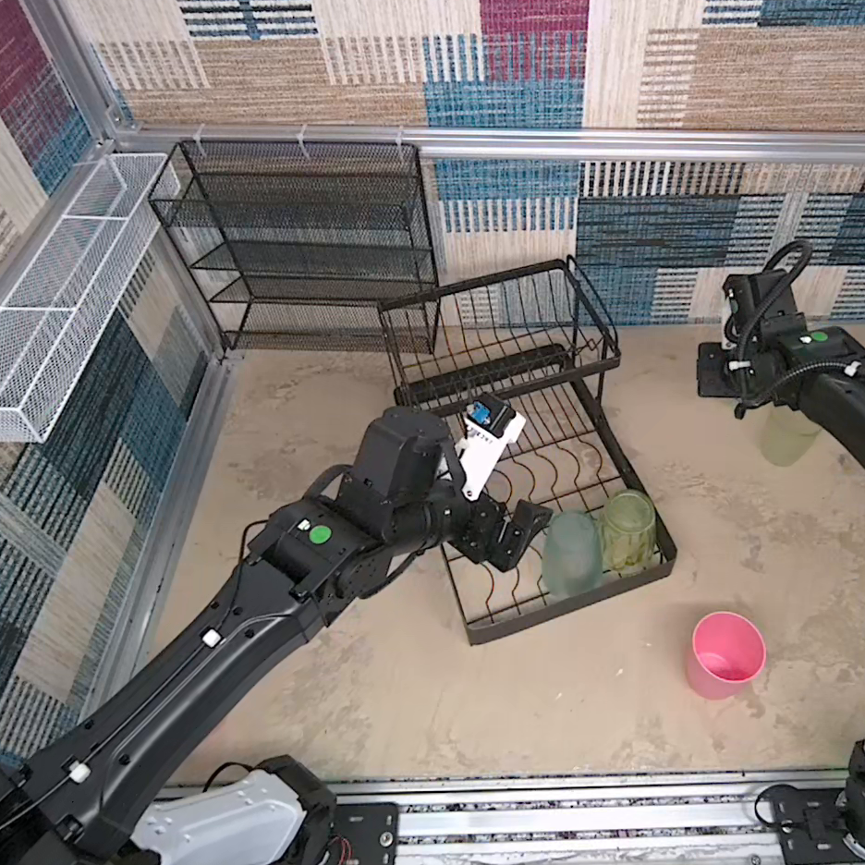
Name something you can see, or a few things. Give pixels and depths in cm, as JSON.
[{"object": "bright green translucent cup", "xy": [628, 516], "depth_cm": 89.1}, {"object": "teal translucent cup", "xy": [573, 551], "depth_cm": 83.2}]
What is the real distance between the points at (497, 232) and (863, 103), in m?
0.55
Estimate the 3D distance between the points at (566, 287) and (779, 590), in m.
0.50
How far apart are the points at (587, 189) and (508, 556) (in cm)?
63.6
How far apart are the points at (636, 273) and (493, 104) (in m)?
0.38
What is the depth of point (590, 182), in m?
1.06
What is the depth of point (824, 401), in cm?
62.9
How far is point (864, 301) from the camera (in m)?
1.25
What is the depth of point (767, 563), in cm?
95.6
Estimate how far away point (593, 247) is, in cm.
114.9
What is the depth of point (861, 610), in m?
0.91
